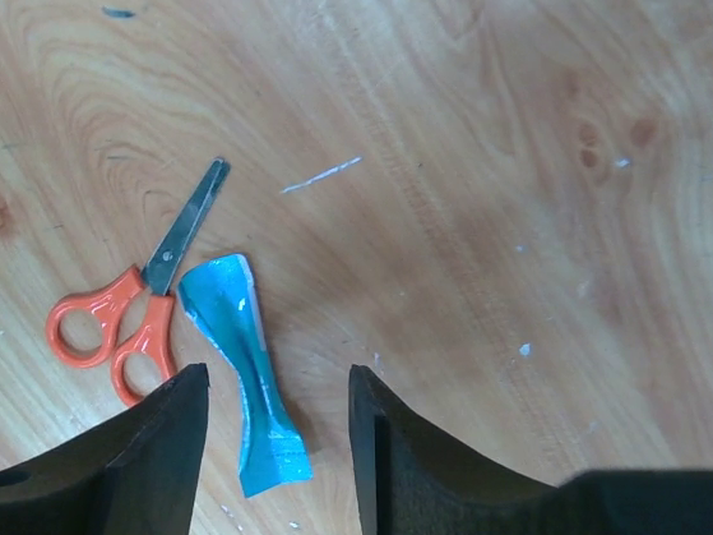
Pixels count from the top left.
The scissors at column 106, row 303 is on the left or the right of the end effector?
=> left
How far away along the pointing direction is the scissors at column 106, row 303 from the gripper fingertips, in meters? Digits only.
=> 0.030
